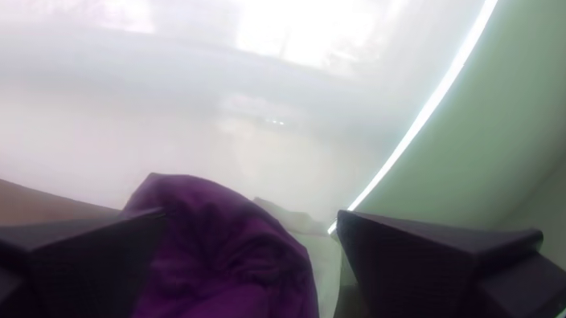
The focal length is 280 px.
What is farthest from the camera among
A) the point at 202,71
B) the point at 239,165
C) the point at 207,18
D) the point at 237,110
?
the point at 239,165

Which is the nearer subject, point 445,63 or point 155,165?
point 445,63

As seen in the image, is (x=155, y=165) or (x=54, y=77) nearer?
(x=54, y=77)

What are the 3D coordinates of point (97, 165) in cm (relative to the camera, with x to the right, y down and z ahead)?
(-33.4, 1.5, 42.1)

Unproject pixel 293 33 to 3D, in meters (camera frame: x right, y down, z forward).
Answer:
(0.017, -0.172, 0.353)

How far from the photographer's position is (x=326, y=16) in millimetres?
340

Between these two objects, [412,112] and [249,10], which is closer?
[249,10]

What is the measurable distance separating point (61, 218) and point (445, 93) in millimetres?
706

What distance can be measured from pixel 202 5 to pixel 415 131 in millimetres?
444

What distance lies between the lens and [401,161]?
1.840ft

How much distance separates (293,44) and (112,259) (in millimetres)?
362

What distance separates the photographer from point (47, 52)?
28.9 cm

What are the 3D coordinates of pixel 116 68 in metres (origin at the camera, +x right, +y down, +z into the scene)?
(-0.245, -0.134, 0.340)

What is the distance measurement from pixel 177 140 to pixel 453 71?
0.507 metres

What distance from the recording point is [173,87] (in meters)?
0.380

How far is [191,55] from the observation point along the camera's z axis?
0.351 metres

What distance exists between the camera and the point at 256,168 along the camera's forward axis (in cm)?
52.1

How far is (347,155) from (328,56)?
21.8 centimetres

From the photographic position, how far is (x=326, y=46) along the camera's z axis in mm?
373

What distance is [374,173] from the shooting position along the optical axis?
1.923ft

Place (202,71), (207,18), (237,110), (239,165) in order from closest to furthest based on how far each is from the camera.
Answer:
(207,18) → (202,71) → (237,110) → (239,165)

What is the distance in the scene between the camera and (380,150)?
0.541 metres

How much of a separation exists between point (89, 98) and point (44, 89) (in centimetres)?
9.8
